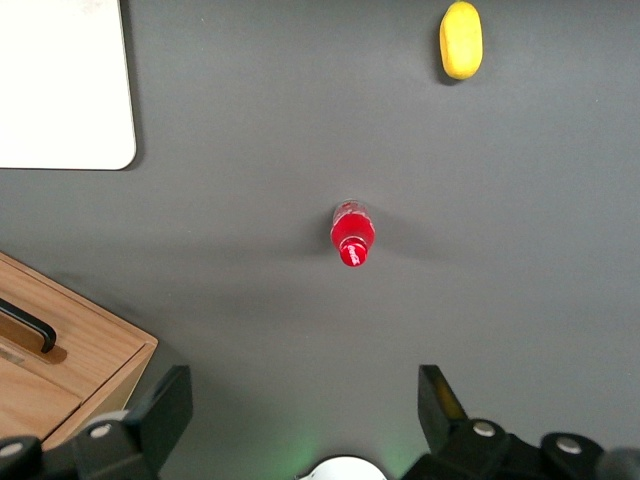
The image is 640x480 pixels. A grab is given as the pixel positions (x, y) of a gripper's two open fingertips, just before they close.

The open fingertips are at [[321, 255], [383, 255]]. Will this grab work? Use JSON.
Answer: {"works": true}

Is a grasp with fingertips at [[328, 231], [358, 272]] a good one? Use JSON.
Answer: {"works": true}

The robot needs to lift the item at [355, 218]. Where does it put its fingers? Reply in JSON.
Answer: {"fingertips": [[331, 221], [369, 274]]}

